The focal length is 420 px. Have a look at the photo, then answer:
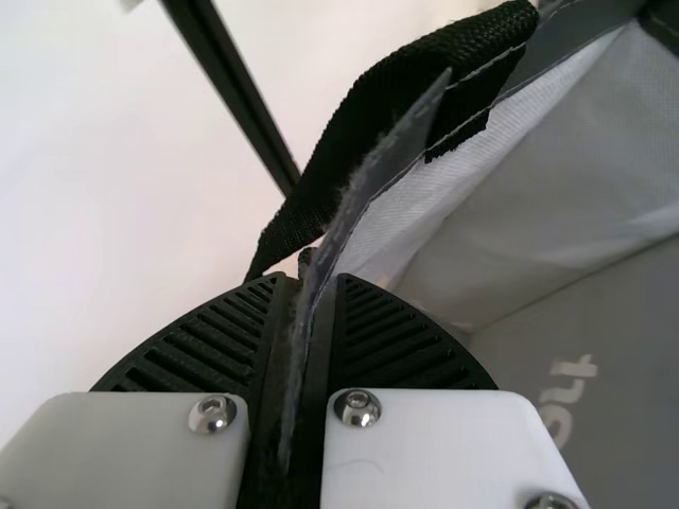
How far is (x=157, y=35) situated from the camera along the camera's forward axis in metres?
0.352

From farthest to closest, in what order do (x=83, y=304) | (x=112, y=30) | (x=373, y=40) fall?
(x=373, y=40), (x=83, y=304), (x=112, y=30)

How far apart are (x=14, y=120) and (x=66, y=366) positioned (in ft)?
0.826

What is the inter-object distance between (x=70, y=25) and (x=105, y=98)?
56mm

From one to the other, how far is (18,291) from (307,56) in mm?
379

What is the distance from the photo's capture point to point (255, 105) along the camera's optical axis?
0.458 m

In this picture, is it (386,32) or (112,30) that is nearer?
(112,30)

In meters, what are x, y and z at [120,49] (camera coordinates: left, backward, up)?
(0.180, -0.336, 0.163)

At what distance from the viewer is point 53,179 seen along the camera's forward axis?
0.343 m

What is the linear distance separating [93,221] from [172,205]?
0.079m

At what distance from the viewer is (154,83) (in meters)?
0.369

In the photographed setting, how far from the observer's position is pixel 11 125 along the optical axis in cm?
30.5

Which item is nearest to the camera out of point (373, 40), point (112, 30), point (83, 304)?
point (112, 30)

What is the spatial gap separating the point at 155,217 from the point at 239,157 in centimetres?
11.5

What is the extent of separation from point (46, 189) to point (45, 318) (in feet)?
0.423

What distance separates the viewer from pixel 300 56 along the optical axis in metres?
0.476

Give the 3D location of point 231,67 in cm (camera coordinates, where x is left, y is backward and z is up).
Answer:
(10.9, -41.6, 18.3)

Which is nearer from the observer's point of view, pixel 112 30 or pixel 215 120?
pixel 112 30

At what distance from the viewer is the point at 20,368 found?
1.279 feet

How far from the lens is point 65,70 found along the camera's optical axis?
12.40 inches

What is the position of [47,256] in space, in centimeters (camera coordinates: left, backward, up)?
(26.1, -36.5, -0.7)

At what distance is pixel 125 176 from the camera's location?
38.8 centimetres

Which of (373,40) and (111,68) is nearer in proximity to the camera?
(111,68)
